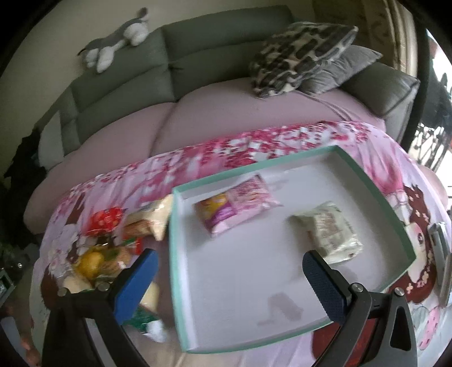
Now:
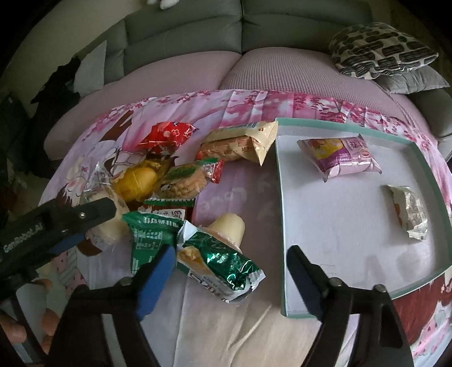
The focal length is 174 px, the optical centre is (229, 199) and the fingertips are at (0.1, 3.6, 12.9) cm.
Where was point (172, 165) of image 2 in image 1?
[111, 246]
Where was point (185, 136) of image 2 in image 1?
[118, 218]
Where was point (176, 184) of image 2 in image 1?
[109, 265]
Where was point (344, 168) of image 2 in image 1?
[232, 220]
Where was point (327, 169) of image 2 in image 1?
[211, 229]
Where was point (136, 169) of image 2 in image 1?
[87, 255]
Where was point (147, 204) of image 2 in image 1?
[99, 280]
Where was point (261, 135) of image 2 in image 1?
[155, 214]
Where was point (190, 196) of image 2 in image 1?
[117, 273]
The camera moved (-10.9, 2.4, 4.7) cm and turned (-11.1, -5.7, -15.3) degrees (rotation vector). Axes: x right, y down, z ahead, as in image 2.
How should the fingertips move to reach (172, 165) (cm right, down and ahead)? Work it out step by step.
In image 1: (111, 246)
Lens distortion: too large to triangulate
Depth by eye: about 23.3 cm
Right of the camera: about -8.0 cm
Down from the camera: about -4.9 cm
From the fingertips = (right, down, depth) - fingertips = (-8.0, -4.9, 23.3) - (0.1, 3.6, 12.9) = (-8.1, -8.5, 10.4) cm
Between the fingers? no
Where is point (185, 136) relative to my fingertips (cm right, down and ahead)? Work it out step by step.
In image 1: (118, 218)
Lens distortion: too large to triangulate
Depth by eye: about 24.5 cm
Right of the camera: about -6.6 cm
Down from the camera: about -9.5 cm
From the fingertips = (right, down, depth) - fingertips = (-6.6, -9.5, 24.5) - (0.1, 3.6, 12.9) = (-6.7, -13.1, 11.6) cm
Between the fingers? no
